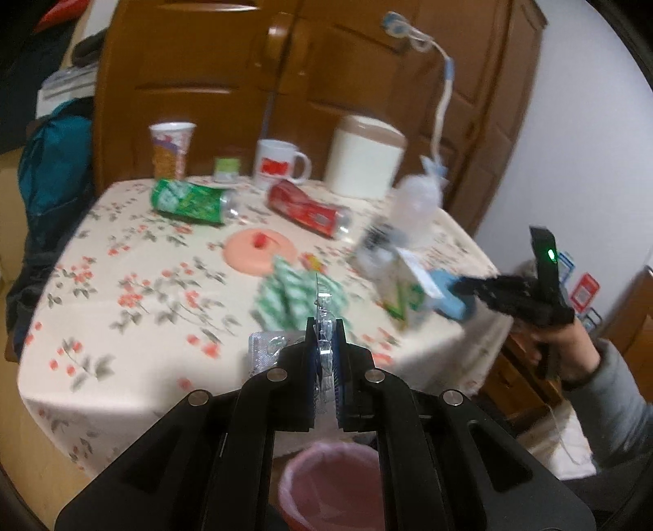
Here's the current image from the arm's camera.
- Of the two, the spot at pixel (169, 338) and the spot at pixel (312, 229), which one is farther back?
A. the spot at pixel (312, 229)
B. the spot at pixel (169, 338)
- A
- Camera-to-spot at pixel (304, 146) range?
A. 413 mm
B. 607 mm
- B
- The spot at pixel (446, 76) and the spot at pixel (483, 112): how much farther off is the second one?
A. 452 mm
B. 973 mm
C. 210 mm
D. 2094 mm
- C
- The spot at pixel (374, 124) or the spot at pixel (500, 210), farther from camera?
A. the spot at pixel (374, 124)
B. the spot at pixel (500, 210)
- B
- Measure how far the spot at pixel (169, 338) and the spot at pixel (374, 124) are from each other.
A. 577 mm
B. 307 mm
- A
- Estimate how far the spot at pixel (483, 112) lies from the spot at pixel (312, 229) in the physical scene.
A. 964 mm
B. 1882 mm
- A
